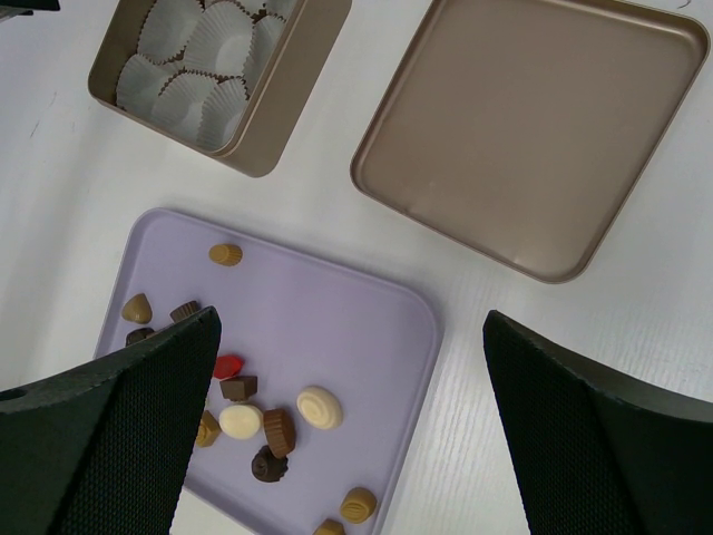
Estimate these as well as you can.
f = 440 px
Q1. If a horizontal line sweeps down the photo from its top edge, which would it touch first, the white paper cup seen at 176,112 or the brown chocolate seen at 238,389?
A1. the white paper cup

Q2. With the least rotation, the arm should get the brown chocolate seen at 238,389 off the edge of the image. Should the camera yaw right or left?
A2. right

